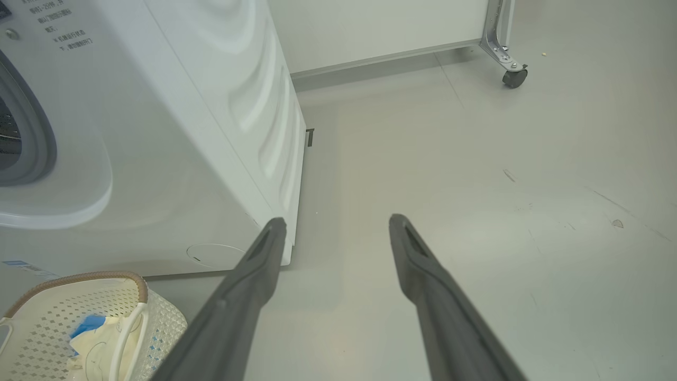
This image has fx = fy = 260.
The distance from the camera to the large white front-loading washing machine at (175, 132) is 238 millimeters.
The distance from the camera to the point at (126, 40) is 182 millimeters.
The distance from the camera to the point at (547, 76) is 732 millimeters.
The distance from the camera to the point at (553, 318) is 383 millimeters.
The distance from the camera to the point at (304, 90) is 911 millimeters.
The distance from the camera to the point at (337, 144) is 707 millimeters.
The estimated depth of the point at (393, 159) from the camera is 637 millimeters.
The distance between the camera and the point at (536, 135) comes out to 606 millimeters.
